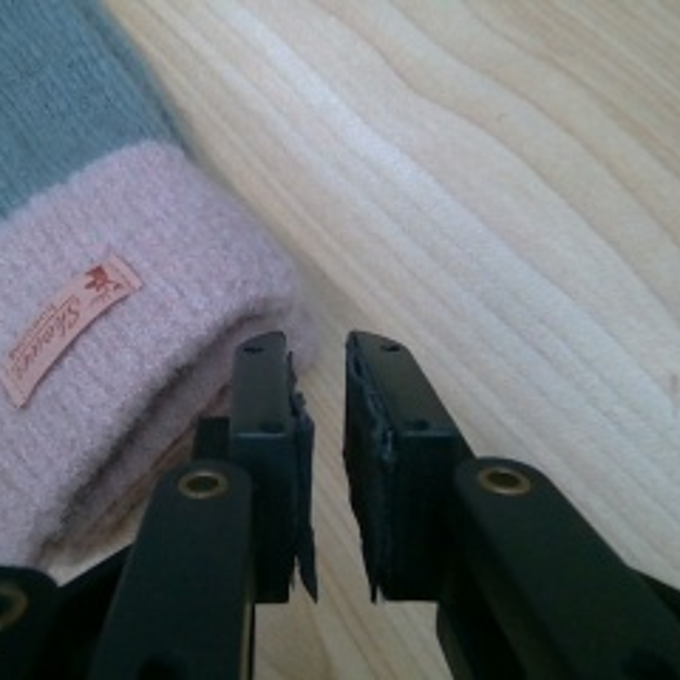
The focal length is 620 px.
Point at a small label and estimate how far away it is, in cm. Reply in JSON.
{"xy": [109, 281], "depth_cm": 13.0}
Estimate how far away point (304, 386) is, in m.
0.145
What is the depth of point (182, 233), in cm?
13.3
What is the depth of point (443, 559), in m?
0.075
